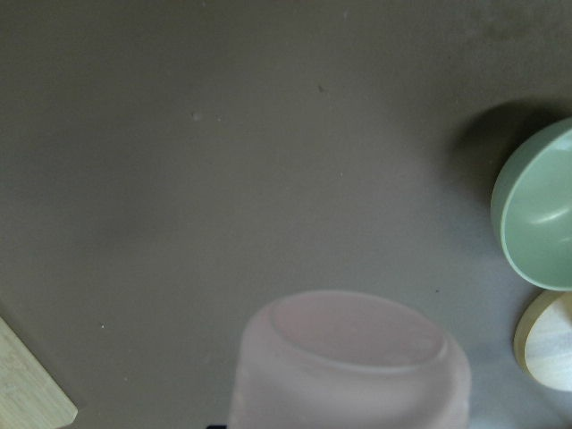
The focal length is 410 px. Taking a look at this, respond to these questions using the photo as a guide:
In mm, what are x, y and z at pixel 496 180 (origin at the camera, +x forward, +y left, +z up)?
(334, -169, 27)

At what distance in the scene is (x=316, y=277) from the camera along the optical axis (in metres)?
0.365

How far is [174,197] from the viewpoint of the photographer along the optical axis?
32.6cm

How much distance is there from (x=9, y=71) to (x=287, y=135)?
7.73 inches

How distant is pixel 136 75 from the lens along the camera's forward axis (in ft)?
0.943

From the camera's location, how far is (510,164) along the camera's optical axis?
303mm

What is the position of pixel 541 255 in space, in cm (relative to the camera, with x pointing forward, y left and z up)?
(31.9, -19.7, -3.2)

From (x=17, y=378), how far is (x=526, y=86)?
0.492 metres

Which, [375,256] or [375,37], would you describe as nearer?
[375,37]

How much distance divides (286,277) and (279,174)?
0.314 feet

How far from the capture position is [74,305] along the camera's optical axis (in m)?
0.364

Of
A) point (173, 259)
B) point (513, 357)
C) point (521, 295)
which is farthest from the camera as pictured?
point (513, 357)

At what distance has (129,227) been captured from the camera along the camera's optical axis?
335mm

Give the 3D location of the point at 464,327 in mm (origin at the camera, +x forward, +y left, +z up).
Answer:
(398, -171, -110)

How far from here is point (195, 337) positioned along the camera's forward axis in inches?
15.17

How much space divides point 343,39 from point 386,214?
0.460ft

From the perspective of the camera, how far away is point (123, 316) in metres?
0.371

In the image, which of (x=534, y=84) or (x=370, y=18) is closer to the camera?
(x=370, y=18)

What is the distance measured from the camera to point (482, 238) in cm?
35.7

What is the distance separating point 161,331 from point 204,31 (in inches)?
10.21

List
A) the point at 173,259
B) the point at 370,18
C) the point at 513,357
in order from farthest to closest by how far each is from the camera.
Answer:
the point at 513,357
the point at 173,259
the point at 370,18

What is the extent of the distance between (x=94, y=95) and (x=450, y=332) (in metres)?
0.370

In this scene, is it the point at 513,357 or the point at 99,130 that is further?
the point at 513,357
